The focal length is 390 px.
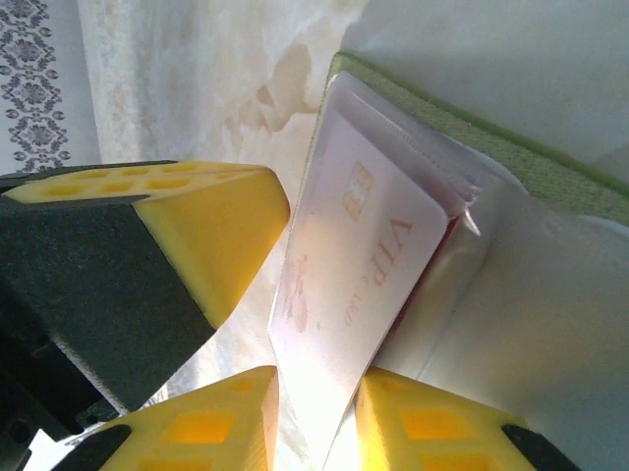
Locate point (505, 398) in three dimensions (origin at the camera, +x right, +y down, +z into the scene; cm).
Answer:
(4.4, 3.7, 8.9)

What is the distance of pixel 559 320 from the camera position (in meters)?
0.08

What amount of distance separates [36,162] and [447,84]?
2.158 ft

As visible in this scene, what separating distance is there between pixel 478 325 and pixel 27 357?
11.0 cm

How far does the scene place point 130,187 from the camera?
9.3 cm

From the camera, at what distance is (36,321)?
83 millimetres

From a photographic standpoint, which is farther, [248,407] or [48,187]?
[48,187]

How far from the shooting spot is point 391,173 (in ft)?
0.24

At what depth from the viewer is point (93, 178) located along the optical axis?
103 millimetres

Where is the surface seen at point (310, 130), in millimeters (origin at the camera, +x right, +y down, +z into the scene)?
(-2, -39, 137)

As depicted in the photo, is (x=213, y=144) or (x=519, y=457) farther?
(x=213, y=144)

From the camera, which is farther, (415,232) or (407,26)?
(407,26)

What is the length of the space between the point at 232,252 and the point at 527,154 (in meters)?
0.07

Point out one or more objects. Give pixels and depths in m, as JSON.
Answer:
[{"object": "white VIP card", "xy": [344, 285], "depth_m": 0.086}]

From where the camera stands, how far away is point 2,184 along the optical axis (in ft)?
0.32

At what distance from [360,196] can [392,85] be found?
4.0 centimetres

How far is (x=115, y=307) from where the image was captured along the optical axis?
0.09 metres

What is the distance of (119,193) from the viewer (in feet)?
0.29
